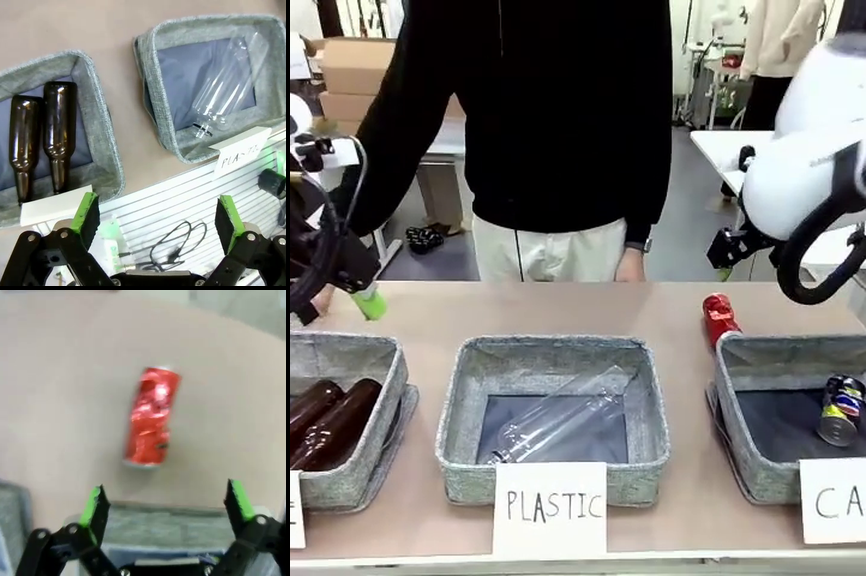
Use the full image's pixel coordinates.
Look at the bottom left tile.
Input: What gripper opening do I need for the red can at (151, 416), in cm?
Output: About 5.0 centimetres.
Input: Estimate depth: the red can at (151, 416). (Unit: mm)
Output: About 268 millimetres.
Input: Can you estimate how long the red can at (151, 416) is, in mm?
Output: About 131 millimetres.
